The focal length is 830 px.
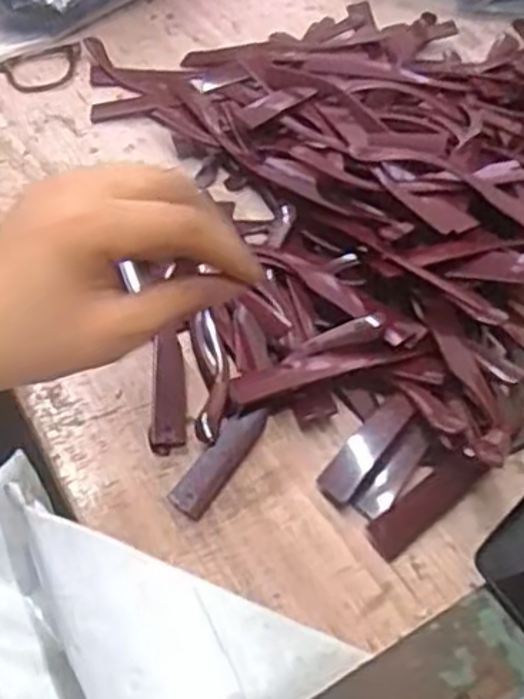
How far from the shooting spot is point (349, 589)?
0.46 m

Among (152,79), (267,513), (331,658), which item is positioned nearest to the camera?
(331,658)

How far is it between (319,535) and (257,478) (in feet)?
0.14

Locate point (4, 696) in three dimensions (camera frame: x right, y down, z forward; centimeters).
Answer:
(-15.7, 20.4, 52.3)

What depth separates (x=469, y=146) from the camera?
2.007 ft

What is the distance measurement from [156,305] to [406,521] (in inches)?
7.82

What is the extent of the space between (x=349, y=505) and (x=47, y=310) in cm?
21.6

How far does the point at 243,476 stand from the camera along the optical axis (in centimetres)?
48.4

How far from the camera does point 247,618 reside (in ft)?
1.41

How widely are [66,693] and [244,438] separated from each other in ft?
0.68

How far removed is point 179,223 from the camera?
33.6 centimetres

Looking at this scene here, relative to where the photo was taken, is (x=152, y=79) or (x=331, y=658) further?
(x=152, y=79)

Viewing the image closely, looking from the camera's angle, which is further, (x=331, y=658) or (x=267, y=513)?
(x=267, y=513)

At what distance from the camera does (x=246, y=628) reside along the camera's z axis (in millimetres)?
428

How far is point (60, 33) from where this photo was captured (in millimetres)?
746

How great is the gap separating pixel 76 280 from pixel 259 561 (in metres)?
0.20

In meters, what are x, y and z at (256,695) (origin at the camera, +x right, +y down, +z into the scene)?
(-0.006, 0.153, 0.414)

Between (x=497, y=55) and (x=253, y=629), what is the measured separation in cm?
50.0

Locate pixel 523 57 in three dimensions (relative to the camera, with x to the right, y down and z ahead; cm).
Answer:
(21.4, -24.3, 69.8)

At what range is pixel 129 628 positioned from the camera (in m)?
0.43

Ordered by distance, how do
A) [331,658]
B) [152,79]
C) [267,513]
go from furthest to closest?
[152,79] → [267,513] → [331,658]

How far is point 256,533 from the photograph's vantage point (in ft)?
1.53
